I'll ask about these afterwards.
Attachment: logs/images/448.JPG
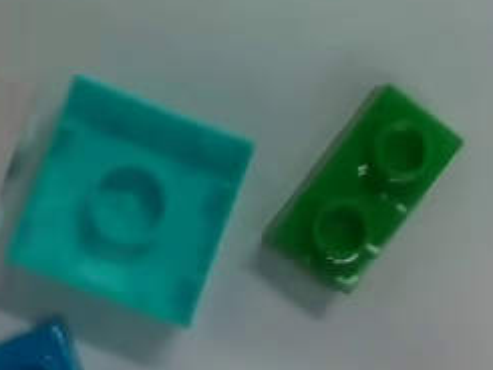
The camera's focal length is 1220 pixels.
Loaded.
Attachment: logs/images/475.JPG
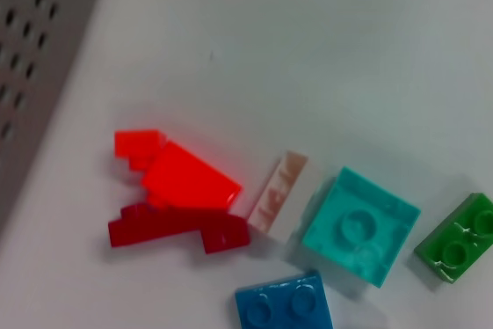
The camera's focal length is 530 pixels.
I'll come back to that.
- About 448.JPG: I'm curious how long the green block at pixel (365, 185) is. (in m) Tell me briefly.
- Around 0.033 meters long.
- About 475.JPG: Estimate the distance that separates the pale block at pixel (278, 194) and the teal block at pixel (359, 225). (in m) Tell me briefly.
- Approximately 0.032 meters.
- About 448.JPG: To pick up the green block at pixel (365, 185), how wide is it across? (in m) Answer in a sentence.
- That'd be about 0.016 meters.
